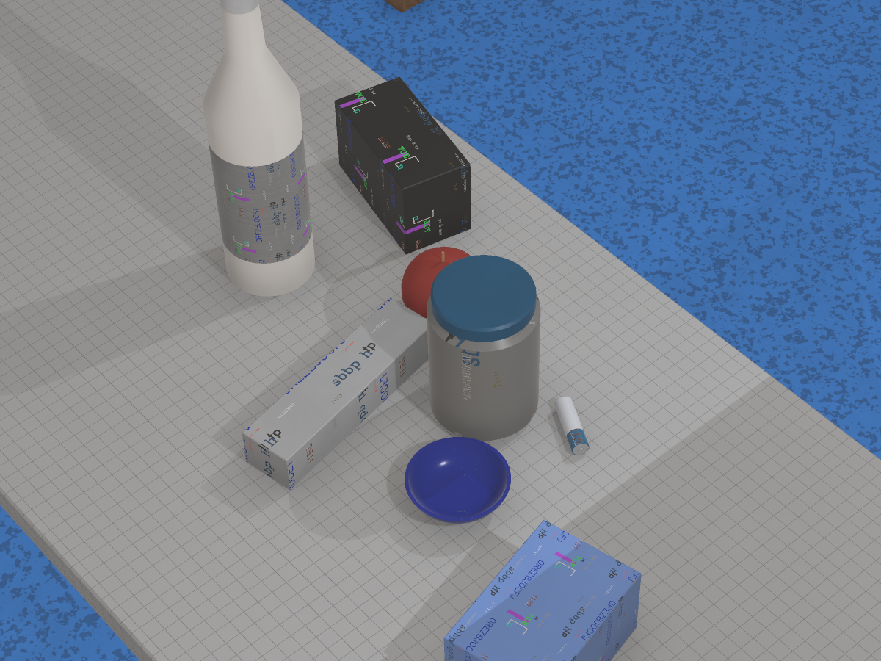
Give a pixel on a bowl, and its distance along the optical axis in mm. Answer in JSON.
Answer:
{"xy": [457, 479], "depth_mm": 1560}

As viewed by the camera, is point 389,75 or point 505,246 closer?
point 505,246

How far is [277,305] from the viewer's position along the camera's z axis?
169.3 cm

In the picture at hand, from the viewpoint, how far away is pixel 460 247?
1.735 metres

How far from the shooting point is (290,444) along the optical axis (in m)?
1.544

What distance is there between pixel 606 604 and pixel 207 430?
38.0 cm

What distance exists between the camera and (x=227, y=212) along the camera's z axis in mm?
1643

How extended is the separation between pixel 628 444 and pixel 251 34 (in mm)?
432

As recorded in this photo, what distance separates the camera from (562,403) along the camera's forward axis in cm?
159.7

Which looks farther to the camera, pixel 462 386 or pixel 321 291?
pixel 321 291

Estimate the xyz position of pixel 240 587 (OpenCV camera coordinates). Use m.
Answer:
(-0.149, 0.191, 1.501)

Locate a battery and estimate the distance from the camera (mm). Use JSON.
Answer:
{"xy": [571, 425], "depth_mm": 1581}

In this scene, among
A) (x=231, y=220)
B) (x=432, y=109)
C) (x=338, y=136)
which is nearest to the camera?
(x=231, y=220)

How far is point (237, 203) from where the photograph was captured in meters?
1.624

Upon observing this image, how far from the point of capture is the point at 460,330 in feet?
4.915

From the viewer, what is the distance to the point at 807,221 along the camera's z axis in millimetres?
2998

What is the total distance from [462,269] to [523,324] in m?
0.068

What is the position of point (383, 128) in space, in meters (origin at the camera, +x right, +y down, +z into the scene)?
(-0.049, -0.173, 1.723)

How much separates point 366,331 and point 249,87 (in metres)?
0.220
